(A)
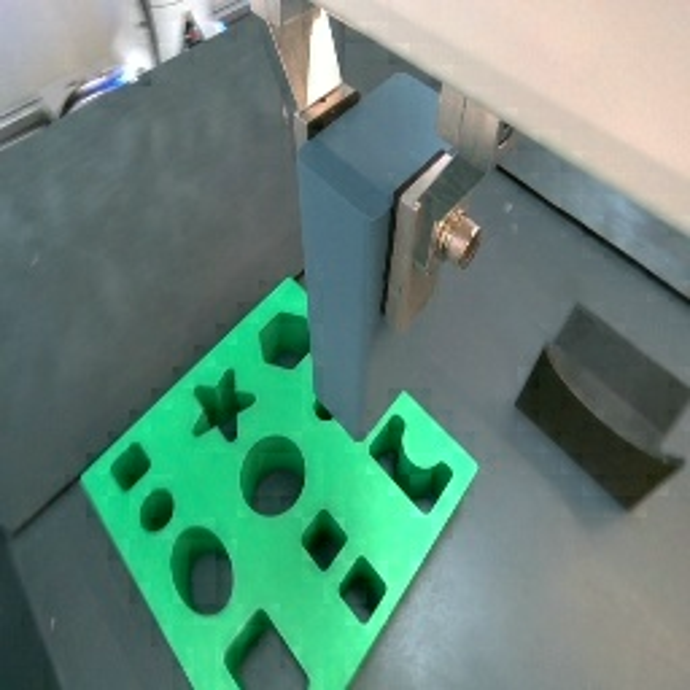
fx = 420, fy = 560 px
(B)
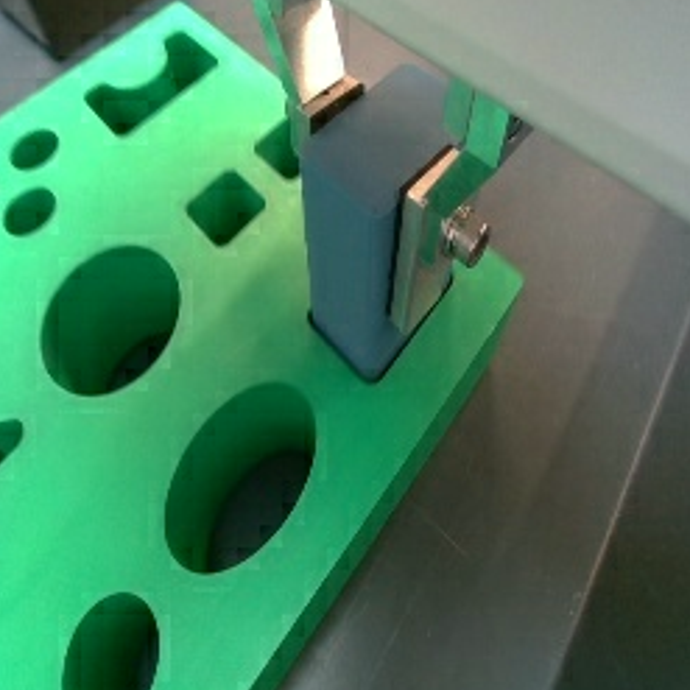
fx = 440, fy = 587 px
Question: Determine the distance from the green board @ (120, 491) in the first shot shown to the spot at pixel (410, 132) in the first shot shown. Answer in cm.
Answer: 31.5

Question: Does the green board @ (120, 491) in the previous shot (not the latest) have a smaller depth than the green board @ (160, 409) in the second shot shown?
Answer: no

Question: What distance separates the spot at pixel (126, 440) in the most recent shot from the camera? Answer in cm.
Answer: 14.7

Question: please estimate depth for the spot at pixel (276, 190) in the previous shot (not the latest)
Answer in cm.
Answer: 48.5

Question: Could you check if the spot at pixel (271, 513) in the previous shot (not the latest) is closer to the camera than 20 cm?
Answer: no

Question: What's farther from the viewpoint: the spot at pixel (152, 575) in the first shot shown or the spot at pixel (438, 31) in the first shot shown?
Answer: spot at pixel (152, 575) in the first shot shown

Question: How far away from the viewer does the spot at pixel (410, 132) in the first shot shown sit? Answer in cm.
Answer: 13.0

